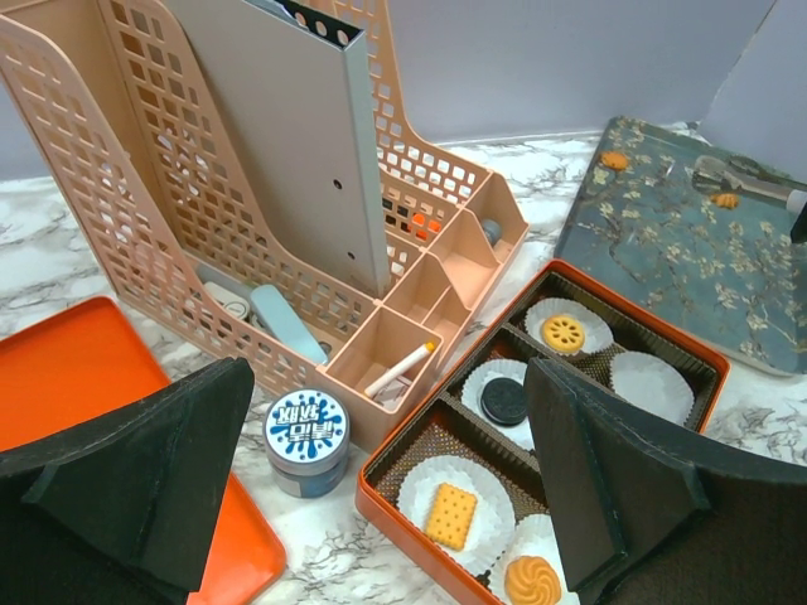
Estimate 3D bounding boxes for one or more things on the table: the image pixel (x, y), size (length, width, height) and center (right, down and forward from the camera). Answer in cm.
- round blue container: [305, 431], [6.3, 6.0, 6.7], [-7.4, 11.6, 38.9] cm

